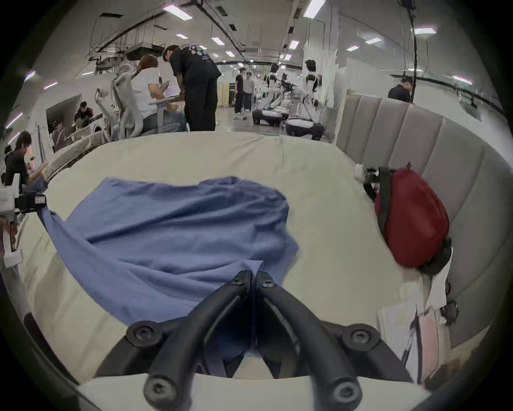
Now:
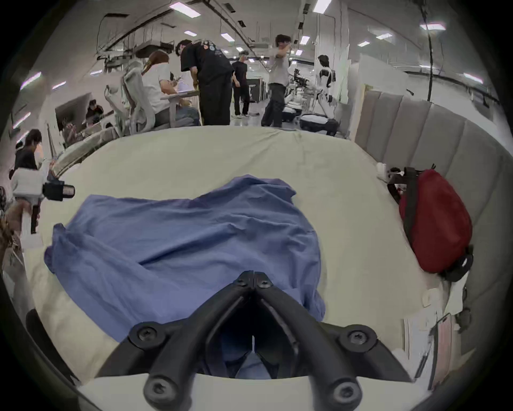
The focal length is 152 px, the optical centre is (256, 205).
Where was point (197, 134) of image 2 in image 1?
[183, 139]
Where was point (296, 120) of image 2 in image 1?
[282, 124]
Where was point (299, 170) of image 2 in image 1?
[278, 172]
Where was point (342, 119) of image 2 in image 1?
[327, 123]
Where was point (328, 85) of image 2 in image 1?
[314, 90]
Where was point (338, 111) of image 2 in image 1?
[324, 115]
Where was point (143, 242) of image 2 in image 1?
[133, 240]
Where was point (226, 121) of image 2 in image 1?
[212, 126]
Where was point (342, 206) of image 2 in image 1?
[317, 205]
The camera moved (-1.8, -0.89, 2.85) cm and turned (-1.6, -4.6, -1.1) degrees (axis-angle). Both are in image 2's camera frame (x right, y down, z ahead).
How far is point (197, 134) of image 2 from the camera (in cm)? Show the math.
In image 1: (183, 139)
Lens distortion: too large to triangulate
Depth: about 70.2 cm
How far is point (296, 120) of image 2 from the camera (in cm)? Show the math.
In image 1: (282, 124)
Lens distortion: too large to triangulate
Depth: about 310.4 cm
